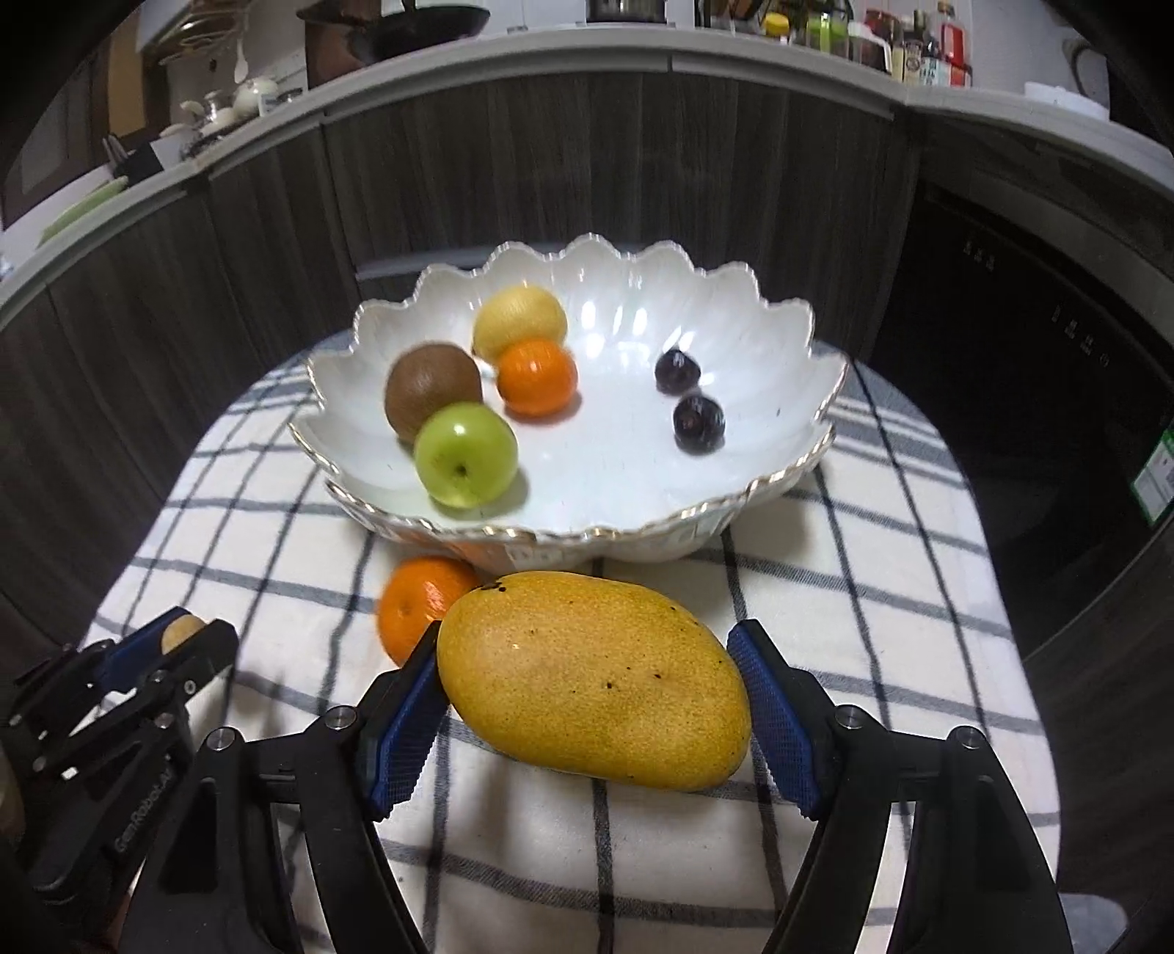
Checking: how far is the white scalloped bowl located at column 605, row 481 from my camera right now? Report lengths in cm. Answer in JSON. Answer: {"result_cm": 22.7}
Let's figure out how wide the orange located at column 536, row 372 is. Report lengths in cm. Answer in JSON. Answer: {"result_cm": 4.4}
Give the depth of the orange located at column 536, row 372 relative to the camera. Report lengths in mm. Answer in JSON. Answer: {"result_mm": 237}
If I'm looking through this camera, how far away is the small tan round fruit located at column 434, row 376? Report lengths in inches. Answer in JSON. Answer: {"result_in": 8.5}
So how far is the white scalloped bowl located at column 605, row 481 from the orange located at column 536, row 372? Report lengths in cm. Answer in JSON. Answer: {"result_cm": 7.2}
